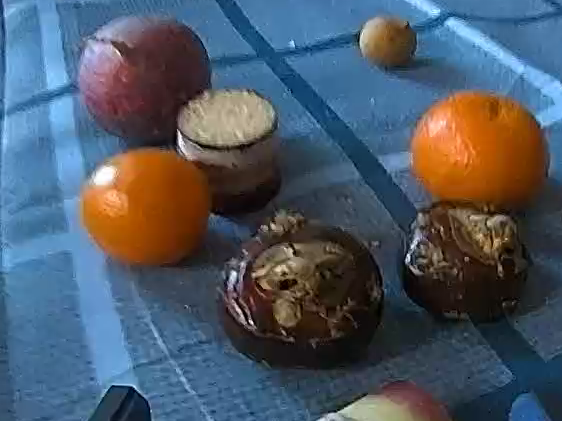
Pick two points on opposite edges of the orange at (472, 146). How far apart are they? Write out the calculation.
Physical span ≈ 4.6 cm
Edges: (412, 138), (548, 158)
Span in pixels = sqrt((548 - 412)^2 + (158 - 138)^2) = 137 px
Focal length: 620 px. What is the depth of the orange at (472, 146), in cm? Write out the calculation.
Depth = focal length * physical span / span in pixels = 620 * 4.6 / 137 = 20.8 cm
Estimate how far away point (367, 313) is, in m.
0.153
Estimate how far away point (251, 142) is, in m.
0.191
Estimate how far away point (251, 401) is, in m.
0.151
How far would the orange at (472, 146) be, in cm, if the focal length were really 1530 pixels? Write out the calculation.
Depth = focal length * physical span / span in pixels = 1530 * 4.6 / 137 = 51.4 cm
